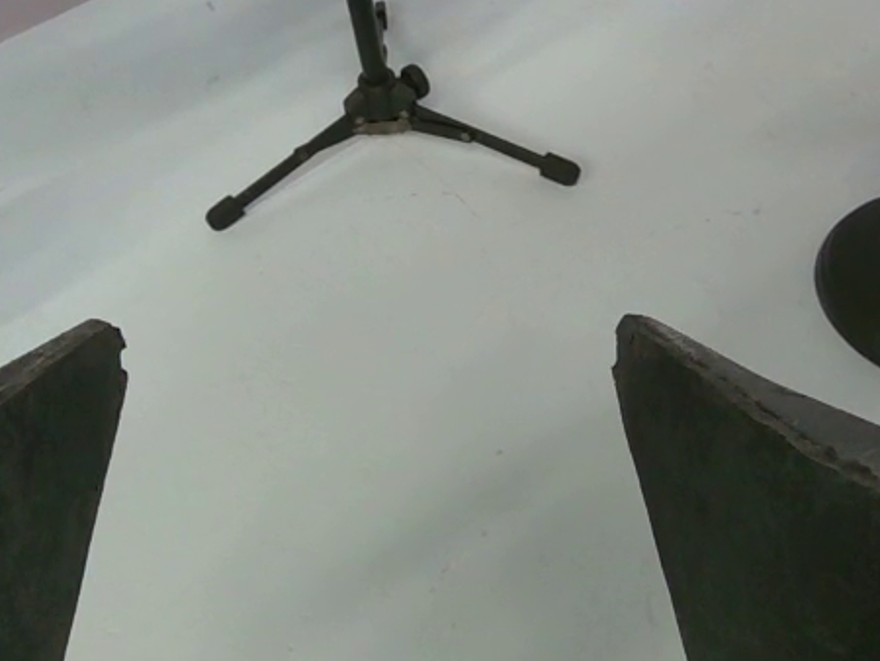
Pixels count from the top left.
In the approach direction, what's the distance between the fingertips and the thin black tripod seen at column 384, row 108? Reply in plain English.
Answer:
11.6 inches from the fingertips.
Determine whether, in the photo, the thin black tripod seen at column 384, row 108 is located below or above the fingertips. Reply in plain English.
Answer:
In the photo, the thin black tripod seen at column 384, row 108 is above the fingertips.
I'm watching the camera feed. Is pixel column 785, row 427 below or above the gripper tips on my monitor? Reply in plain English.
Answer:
In the picture, pixel column 785, row 427 is below the gripper tips.
